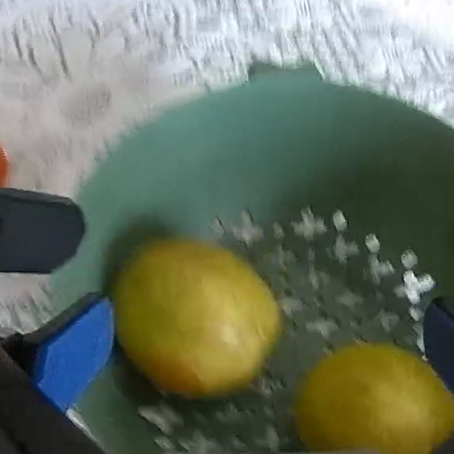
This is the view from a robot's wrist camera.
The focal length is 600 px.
### To grasp the yellow fruit seen at (197, 318), what opening width is needed, in m?
0.069 m

### The yellow fruit seen at (197, 318) is how far from the green strainer bowl seen at (364, 207), in m?
0.116 m

### So how far away from us is the green strainer bowl in this picture, in m?
0.298 m

